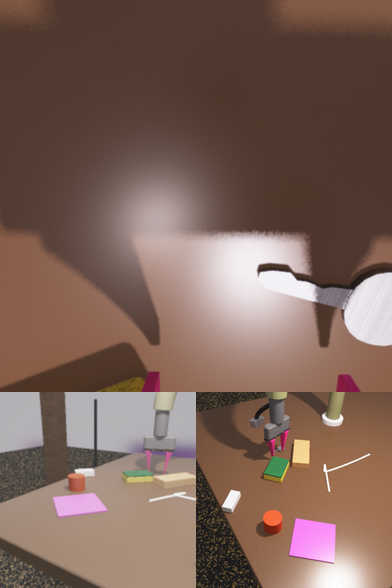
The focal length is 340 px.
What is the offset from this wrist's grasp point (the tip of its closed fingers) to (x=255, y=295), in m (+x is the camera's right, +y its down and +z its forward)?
(0.003, -0.023, 0.007)

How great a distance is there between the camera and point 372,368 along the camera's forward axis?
106 millimetres

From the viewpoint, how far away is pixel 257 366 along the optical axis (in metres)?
0.108

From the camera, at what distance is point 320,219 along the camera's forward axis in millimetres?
94

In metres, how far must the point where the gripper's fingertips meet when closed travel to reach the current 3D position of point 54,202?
0.074

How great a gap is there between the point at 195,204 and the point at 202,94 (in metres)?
0.029

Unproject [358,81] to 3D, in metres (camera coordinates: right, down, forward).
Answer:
(0.041, -0.029, 0.083)

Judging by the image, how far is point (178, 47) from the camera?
8.4cm

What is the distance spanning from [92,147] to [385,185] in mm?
79

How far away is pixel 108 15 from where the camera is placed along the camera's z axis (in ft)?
0.272

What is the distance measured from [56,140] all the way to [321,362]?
10.3 cm

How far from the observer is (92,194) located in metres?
0.096

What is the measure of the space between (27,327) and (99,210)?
0.046 meters

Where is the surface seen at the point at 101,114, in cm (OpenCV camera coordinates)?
(-2.4, -2.1, 8.9)

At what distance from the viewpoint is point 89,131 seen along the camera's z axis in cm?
9.1

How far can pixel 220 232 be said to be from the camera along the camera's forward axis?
96mm

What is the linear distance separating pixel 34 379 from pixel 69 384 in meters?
0.011

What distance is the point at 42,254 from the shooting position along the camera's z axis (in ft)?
0.333

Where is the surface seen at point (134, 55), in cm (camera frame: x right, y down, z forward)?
(-1.5, -3.4, 8.5)
